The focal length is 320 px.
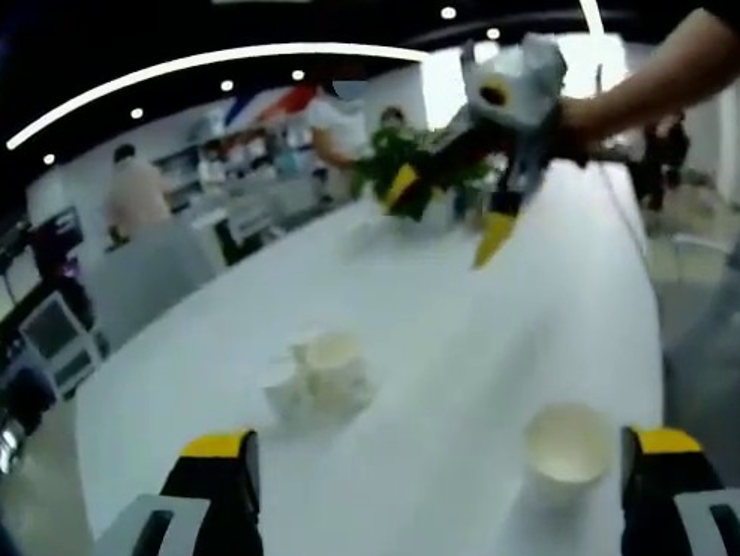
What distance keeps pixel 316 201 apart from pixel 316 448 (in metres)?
2.952

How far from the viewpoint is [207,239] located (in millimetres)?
2564

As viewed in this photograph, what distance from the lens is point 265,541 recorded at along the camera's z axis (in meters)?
0.235

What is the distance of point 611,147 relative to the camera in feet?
7.078

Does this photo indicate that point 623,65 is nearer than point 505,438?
No

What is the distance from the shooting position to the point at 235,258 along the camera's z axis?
2.737 meters

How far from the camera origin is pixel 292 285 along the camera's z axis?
0.788 metres

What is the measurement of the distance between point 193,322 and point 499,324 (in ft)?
2.443

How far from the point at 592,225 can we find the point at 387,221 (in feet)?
2.149

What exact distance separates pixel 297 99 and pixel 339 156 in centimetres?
465.0

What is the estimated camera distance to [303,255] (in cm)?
97.2

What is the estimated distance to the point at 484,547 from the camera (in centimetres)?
18.7

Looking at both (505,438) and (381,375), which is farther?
(381,375)

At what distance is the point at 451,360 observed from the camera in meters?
0.414

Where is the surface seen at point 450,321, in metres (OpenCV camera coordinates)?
(0.127, 0.069, 0.495)

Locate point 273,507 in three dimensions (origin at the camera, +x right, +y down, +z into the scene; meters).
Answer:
(-0.121, 0.244, 0.275)

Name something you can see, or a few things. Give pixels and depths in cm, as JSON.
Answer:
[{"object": "white table", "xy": [427, 318], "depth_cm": 51.9}, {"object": "green plant", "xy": [387, 155], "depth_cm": 74.8}, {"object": "single white paper cup", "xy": [568, 453], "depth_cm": 16.2}]

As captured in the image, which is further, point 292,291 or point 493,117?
point 292,291
